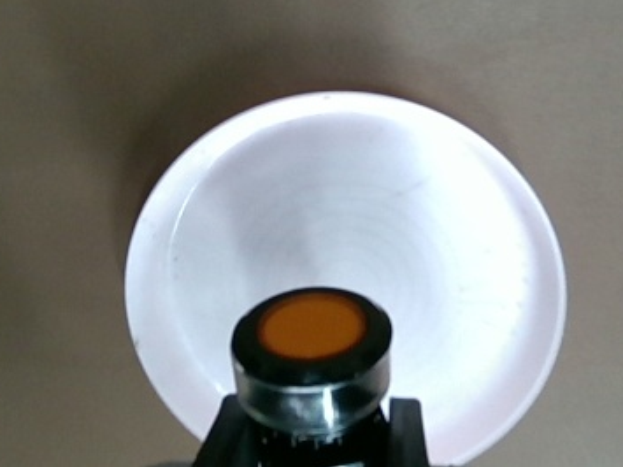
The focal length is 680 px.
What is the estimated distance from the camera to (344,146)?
278mm

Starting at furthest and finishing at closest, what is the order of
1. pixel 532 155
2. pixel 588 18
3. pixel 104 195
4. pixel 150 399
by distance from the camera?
pixel 150 399
pixel 104 195
pixel 532 155
pixel 588 18

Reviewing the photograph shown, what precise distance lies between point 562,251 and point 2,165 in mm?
244

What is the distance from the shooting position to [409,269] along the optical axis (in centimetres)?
29.7

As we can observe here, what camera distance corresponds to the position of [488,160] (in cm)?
26.5

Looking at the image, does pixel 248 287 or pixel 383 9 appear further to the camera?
pixel 248 287

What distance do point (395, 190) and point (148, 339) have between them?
0.127 meters

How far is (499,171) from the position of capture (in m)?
0.266

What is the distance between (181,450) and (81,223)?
122 millimetres

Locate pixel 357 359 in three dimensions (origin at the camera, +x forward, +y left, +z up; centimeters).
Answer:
(14.0, -1.0, -2.5)

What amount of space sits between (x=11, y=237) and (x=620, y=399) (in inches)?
11.34

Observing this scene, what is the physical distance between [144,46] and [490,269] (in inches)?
6.77

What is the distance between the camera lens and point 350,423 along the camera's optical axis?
0.467 feet

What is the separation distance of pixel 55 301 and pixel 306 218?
0.405ft

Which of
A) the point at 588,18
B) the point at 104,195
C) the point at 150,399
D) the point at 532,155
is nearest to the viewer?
the point at 588,18

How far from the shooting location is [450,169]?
0.906ft

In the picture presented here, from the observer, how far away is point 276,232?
0.296 metres

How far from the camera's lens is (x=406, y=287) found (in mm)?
300

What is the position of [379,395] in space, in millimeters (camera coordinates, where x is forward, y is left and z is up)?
(145, -15, -34)

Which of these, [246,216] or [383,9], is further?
[246,216]

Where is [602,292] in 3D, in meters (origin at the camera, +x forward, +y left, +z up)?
(0.294, -0.130, -0.026)

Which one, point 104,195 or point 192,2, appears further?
point 104,195

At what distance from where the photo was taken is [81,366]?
1.091 feet
